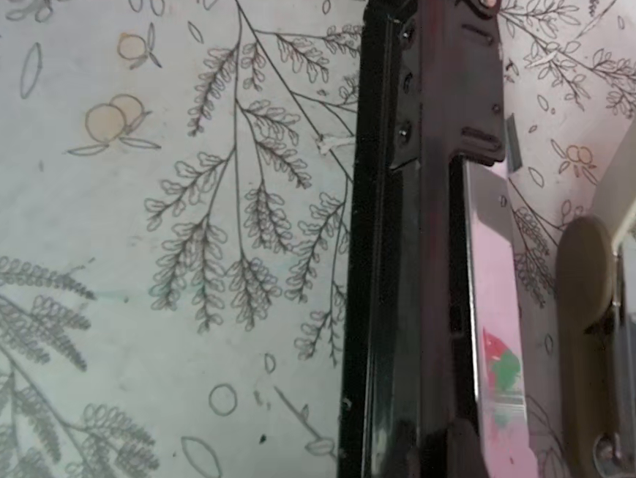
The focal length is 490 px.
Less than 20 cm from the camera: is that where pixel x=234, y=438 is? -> yes
